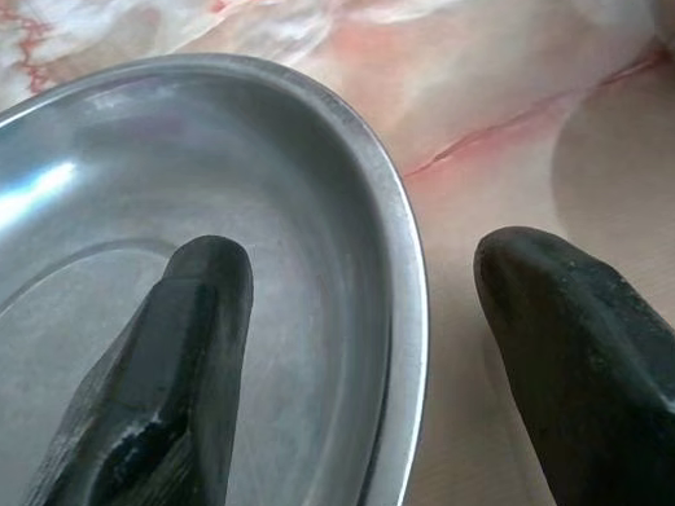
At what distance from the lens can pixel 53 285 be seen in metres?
0.157

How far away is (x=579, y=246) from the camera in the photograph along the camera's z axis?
0.115m

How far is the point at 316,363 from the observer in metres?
0.113

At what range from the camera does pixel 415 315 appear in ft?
0.263

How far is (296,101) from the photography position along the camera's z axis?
0.128m

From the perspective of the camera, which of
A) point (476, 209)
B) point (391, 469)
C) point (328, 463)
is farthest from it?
point (476, 209)

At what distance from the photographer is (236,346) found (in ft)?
0.282

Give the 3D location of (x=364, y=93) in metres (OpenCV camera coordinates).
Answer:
(0.008, -0.051, 0.169)

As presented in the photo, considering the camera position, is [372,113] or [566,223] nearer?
[566,223]

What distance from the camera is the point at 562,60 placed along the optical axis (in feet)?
0.495

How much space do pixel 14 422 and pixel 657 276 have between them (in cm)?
15.4

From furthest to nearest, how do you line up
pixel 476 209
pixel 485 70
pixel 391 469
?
1. pixel 485 70
2. pixel 476 209
3. pixel 391 469

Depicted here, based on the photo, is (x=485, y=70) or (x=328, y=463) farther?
(x=485, y=70)

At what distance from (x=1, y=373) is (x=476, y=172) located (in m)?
0.141

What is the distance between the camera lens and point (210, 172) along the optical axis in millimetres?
160

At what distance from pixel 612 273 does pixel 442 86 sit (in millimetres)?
99

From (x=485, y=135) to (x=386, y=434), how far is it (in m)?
0.096

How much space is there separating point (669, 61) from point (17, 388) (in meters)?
0.193

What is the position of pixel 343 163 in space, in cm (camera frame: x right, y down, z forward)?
(0.1, -1.9, 11.5)

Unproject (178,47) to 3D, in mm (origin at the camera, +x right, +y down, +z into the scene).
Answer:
(-71, -91, 231)

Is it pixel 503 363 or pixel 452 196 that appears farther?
pixel 452 196

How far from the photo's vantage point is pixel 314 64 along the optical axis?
18.8 cm
